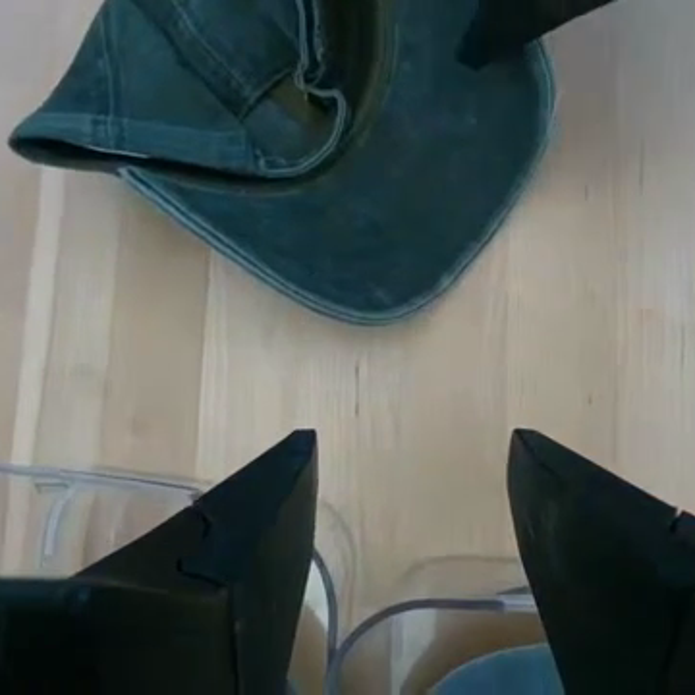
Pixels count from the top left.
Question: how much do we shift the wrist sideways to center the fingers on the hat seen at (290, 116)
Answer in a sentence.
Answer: The lateral shift required before the jaws line up with the hat seen at (290, 116) is 4.1 cm left.

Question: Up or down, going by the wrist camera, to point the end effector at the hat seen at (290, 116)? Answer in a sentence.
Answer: In this camera frame, the fingers aim at the hat seen at (290, 116) once they move up.

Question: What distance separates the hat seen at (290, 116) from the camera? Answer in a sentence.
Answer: The z-distance from the camera to the hat seen at (290, 116) is 27.5 cm.

